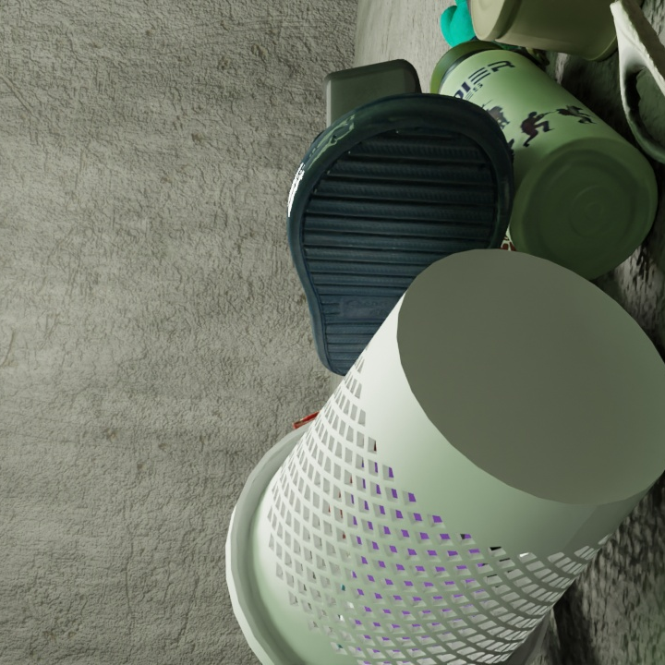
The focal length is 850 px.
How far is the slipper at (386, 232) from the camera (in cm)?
45.7
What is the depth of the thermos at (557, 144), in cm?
49.9
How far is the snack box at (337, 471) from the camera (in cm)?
84.8
